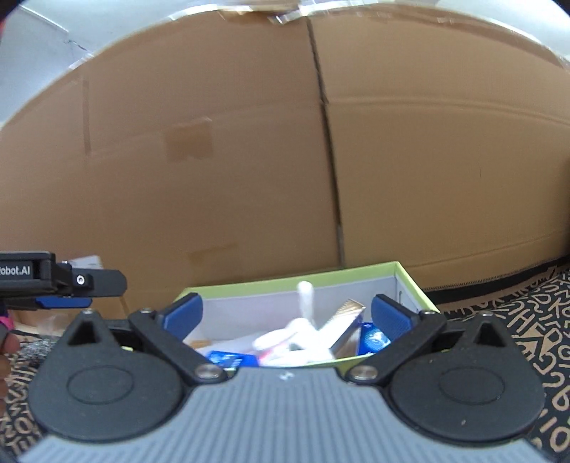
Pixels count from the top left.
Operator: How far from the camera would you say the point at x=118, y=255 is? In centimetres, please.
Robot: Close to 33.2 centimetres.
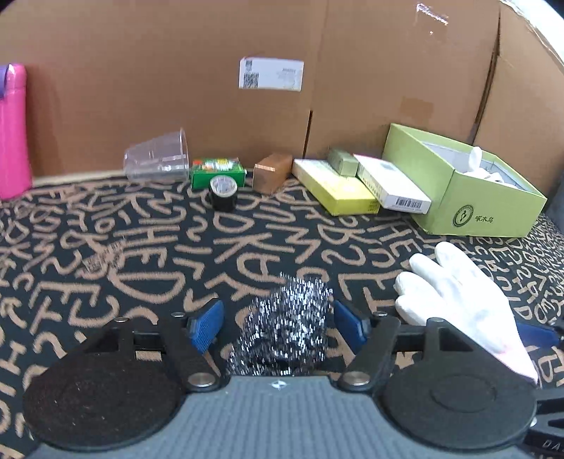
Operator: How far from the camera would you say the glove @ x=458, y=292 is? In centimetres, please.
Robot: Close to 15.6 centimetres.
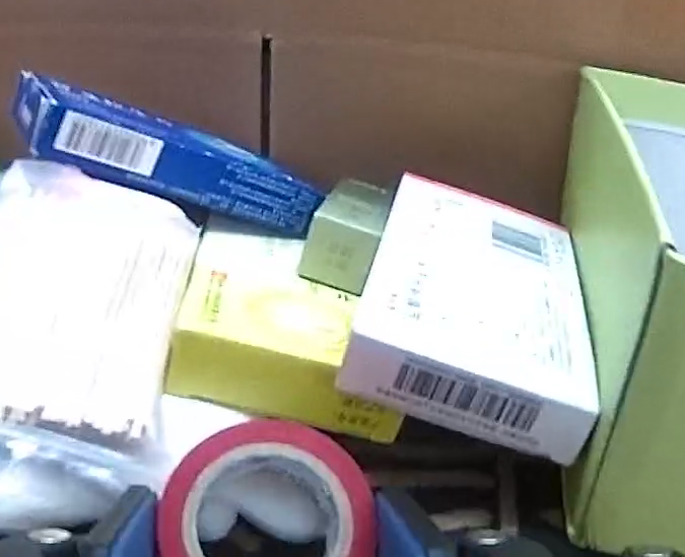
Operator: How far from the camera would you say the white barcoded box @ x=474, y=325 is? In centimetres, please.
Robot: Close to 19.9 centimetres.
